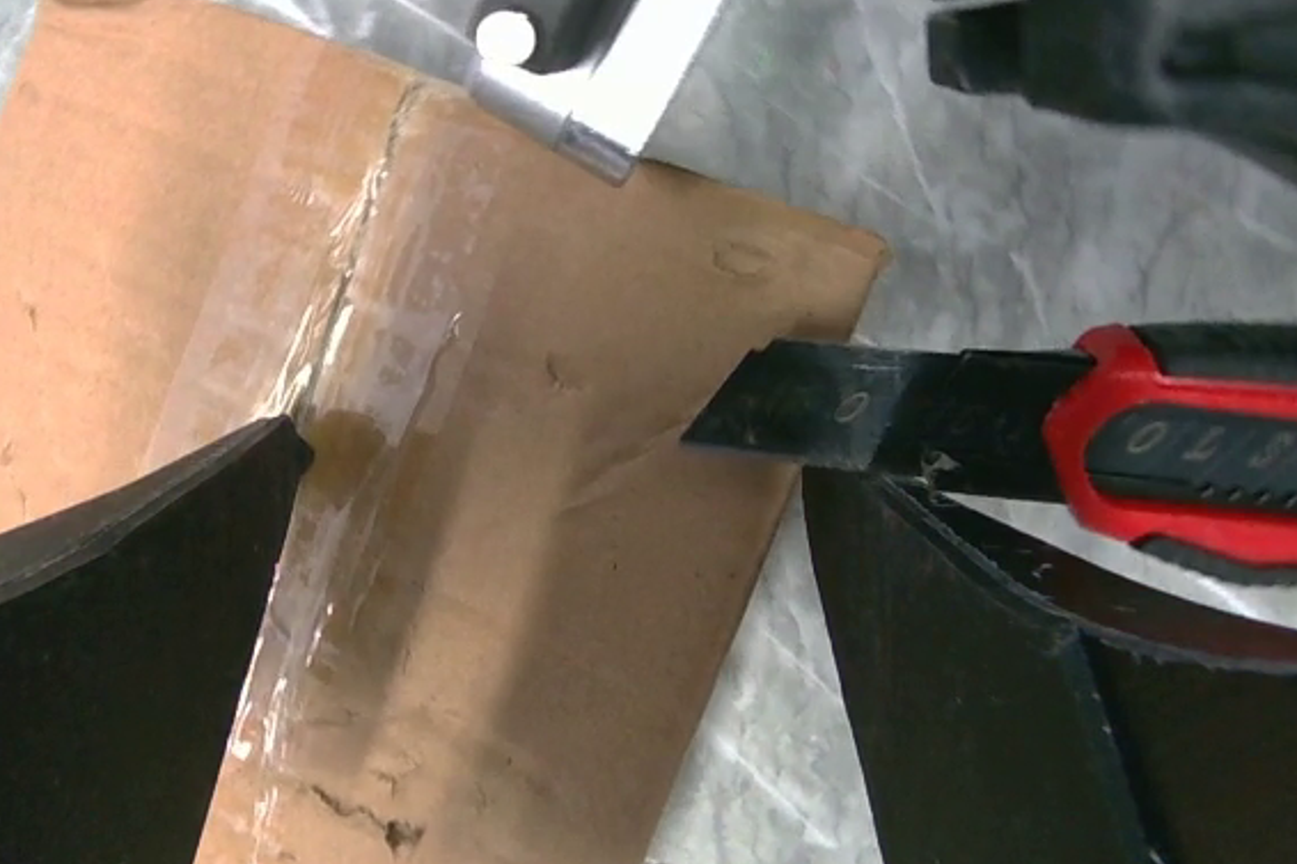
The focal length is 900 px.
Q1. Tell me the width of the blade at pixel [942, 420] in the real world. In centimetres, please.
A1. 1.6cm.

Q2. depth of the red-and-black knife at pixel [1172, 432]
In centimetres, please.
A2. 9.9cm.

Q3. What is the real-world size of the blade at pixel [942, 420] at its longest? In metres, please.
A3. 0.041m.

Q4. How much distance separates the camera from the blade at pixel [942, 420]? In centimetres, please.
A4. 11.4cm.

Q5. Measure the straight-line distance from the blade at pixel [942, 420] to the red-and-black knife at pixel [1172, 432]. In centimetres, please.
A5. 2.5cm.

